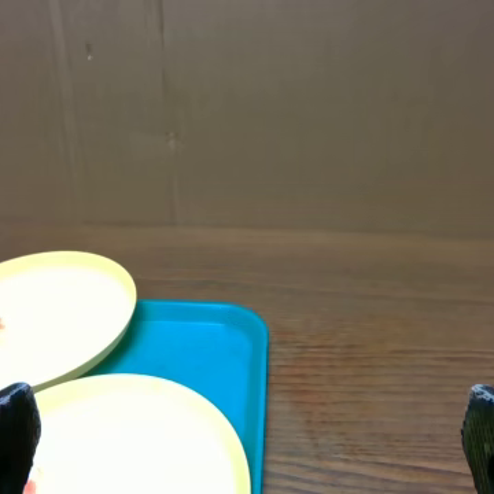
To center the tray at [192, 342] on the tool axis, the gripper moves 5.2 cm to the left and 17.5 cm down.
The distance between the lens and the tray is 40.1 cm.
